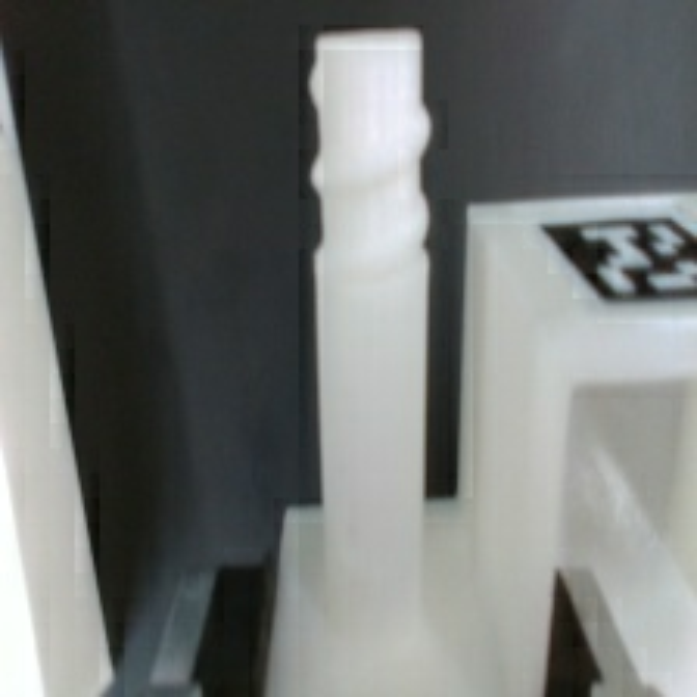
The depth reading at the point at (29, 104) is 15 cm.
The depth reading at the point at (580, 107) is 15 cm.
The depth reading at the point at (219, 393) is 15 cm.
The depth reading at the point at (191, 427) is 15 cm.
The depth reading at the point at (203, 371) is 15 cm.
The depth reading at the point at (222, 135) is 15 cm.
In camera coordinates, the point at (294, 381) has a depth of 15 cm.
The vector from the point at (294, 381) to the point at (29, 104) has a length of 10 cm.
